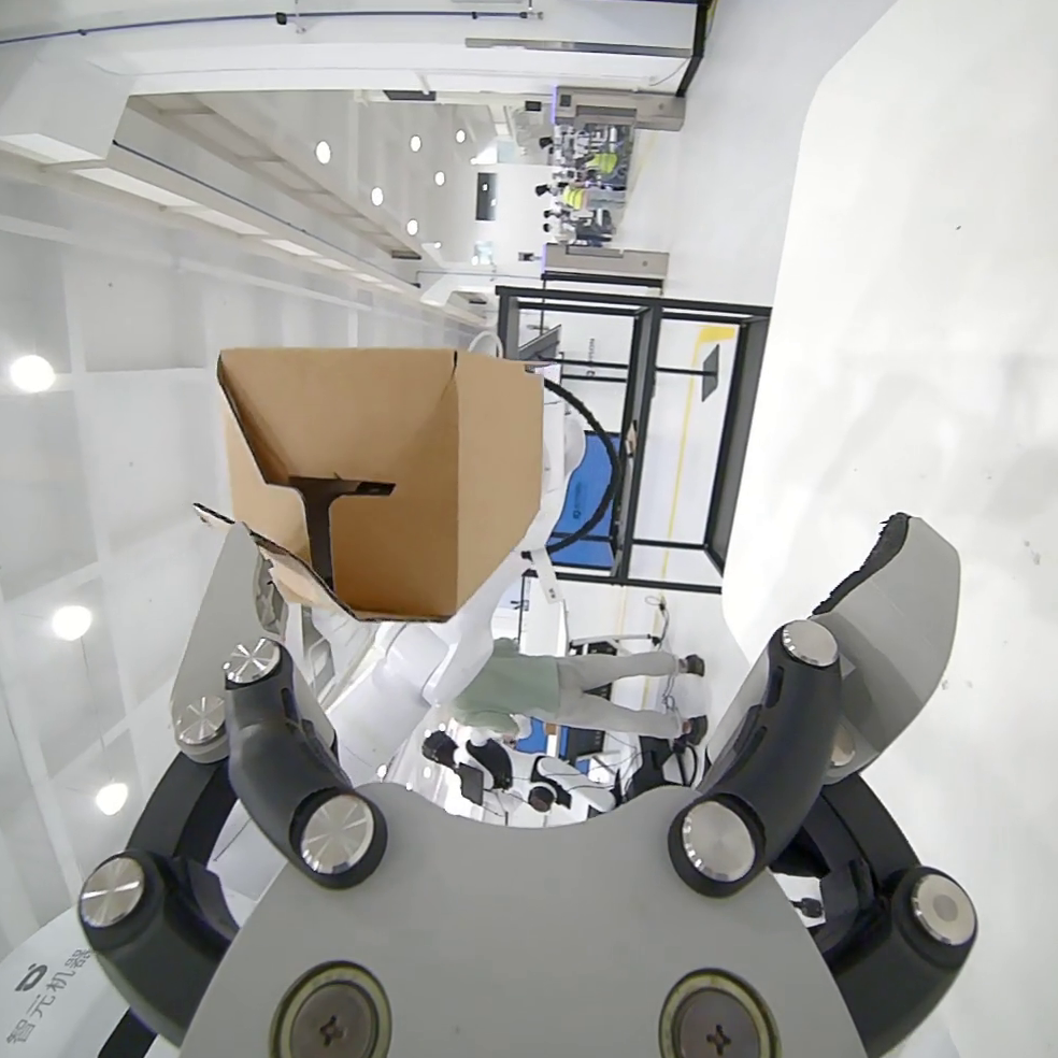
Report the depth value at the carton.
A) 322 millimeters B) 159 millimeters C) 78 millimeters
B)
Find the true width of the carton.
A) 165 millimeters B) 114 millimeters
B)
